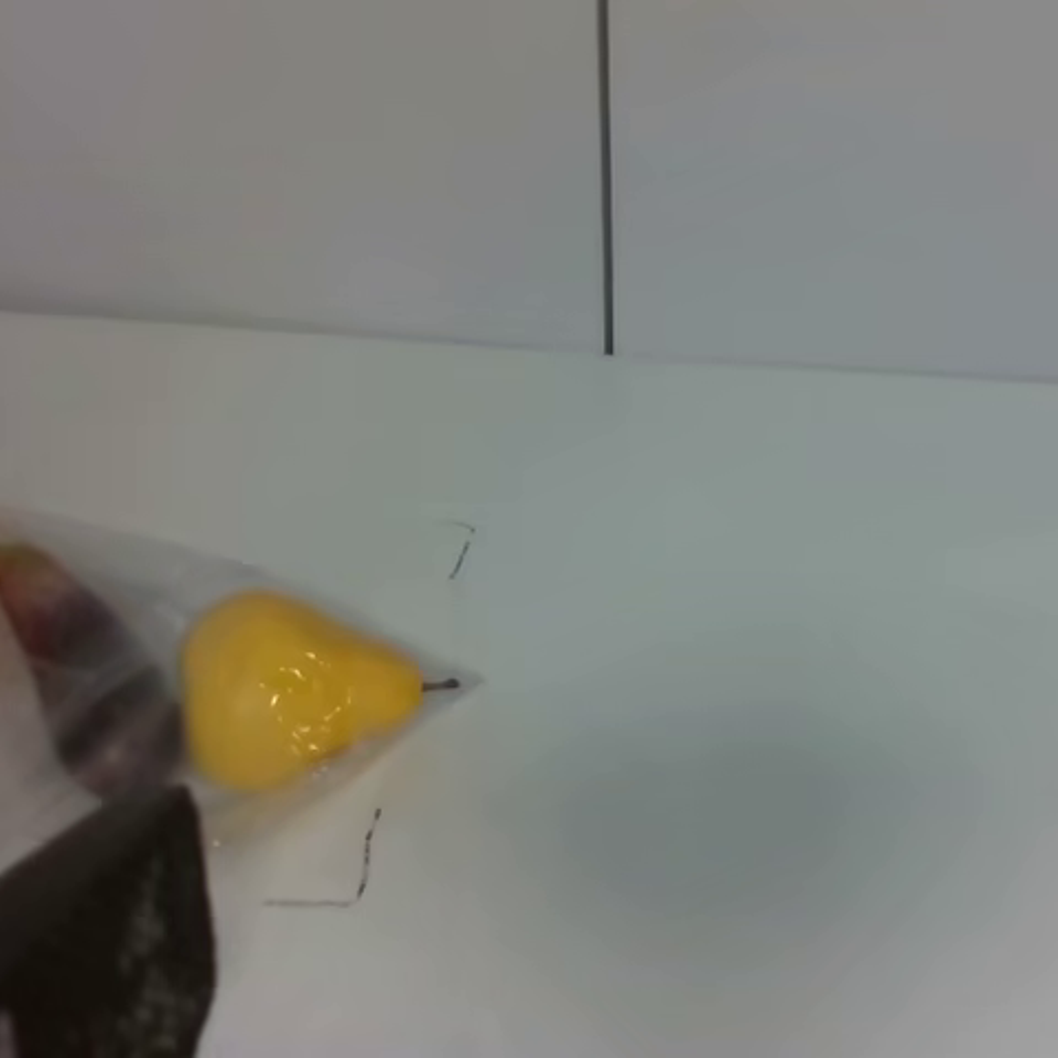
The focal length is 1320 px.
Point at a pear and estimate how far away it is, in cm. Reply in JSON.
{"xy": [289, 691], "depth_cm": 51.3}
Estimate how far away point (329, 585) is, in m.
0.628
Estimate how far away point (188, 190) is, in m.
0.746
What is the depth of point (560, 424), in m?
0.726
